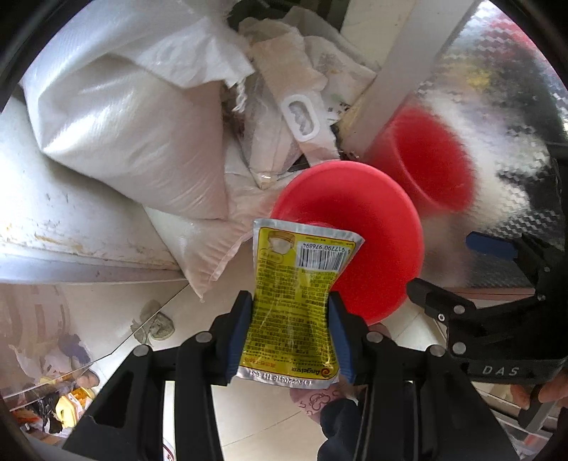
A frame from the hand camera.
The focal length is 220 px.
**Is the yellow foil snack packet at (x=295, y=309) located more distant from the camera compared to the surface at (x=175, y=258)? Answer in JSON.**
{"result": false}

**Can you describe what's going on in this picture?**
A wide-angle view looks down past a black gripper with a yellow packet at its fingertips, above a red round container on a pale tiled floor, with white sacks and a shiny textured metal surface nearby.

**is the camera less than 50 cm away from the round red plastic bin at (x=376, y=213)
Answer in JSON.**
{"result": true}

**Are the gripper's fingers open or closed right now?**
They are partly closed, with the packet held between them.

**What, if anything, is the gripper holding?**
It is holding a yellow and silver packet with a barcode on it.

